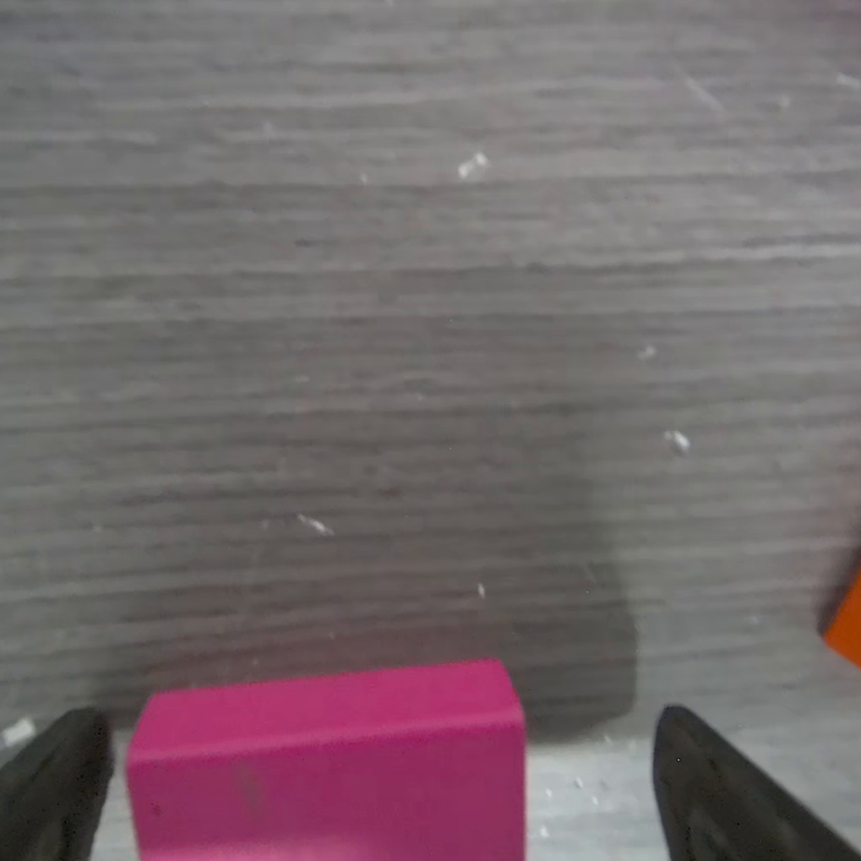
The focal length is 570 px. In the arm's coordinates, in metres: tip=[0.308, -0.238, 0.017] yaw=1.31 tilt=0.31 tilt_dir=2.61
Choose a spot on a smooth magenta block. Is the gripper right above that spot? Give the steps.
Smooth magenta block: pixel (324, 787)
Going straight down, the gripper lands at: (365, 744)
Gap right in the picture ~ -0.007 m
Gap up in the picture ~ 0.003 m
Picture right, in the arm's axes = (cos(yaw), sin(yaw)) = (cos(1.31), sin(1.31)) = (0.258, 0.966)
Picture up, in the arm's axes = (-sin(yaw), cos(yaw)) = (-0.966, 0.258)
Move = gap right * picture right + gap up * picture up = -0.007 * (0.258, 0.966) + 0.003 * (-0.966, 0.258) = (-0.005, -0.006) m
New position = tip + move = (0.308, -0.238) + (-0.005, -0.006) = (0.303, -0.244) m
Distance to move = sqrt((-0.005)**2 + (-0.006)**2) = 0.008 m
Lined up (within 0.02 m)? 0.008 < 0.02, so yes
